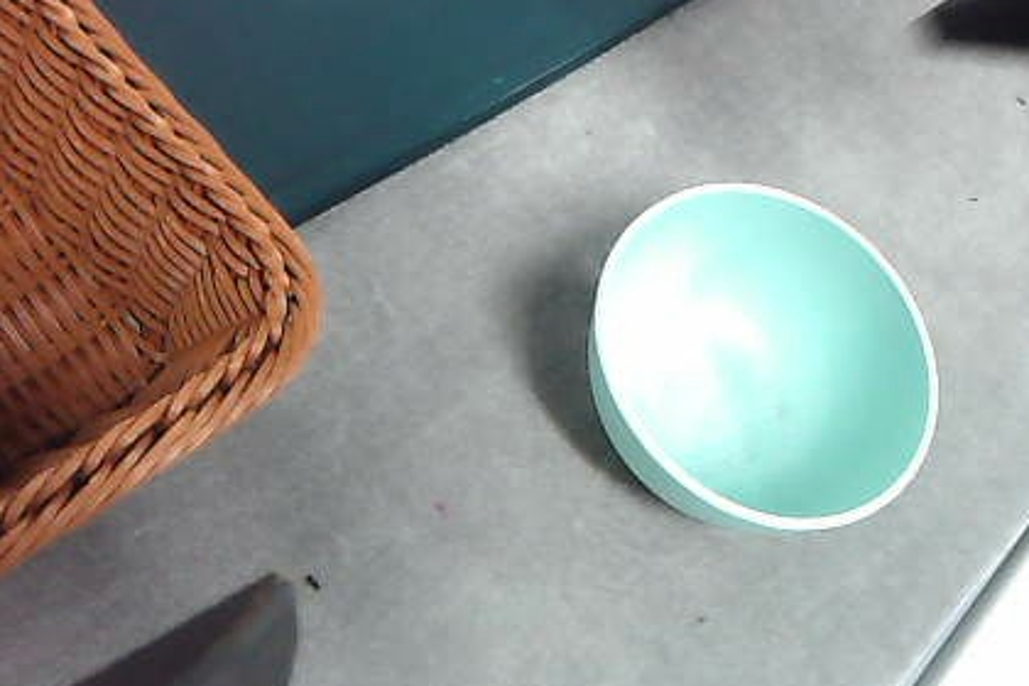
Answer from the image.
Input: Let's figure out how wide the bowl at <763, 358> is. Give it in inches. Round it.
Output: 5 inches.
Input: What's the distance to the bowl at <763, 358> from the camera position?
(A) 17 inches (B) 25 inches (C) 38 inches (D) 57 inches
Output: A
